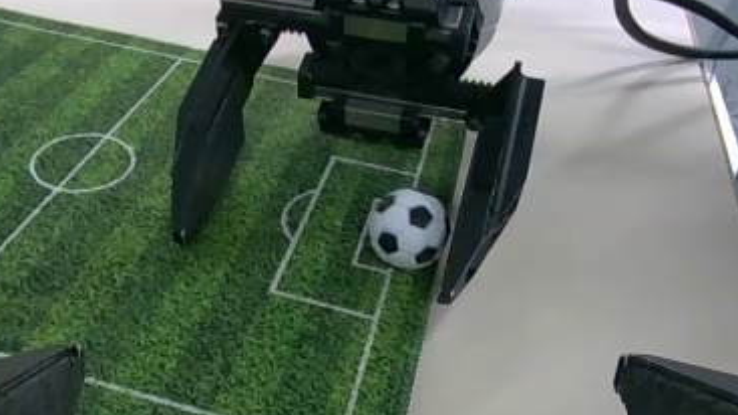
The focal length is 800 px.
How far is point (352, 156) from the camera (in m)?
0.27
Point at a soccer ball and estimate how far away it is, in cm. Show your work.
Position in the image: (407, 222)
Edge pixels: (408, 190), (408, 268)
Size in the image = 268 - 190 = 78 px
Actual size ≈ 2.2 cm
Depth = focal length × actual size / size in the image = 800 × 2.2 / 78 = 22.6 cm
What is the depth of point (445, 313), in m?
0.21
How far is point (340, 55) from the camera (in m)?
0.23
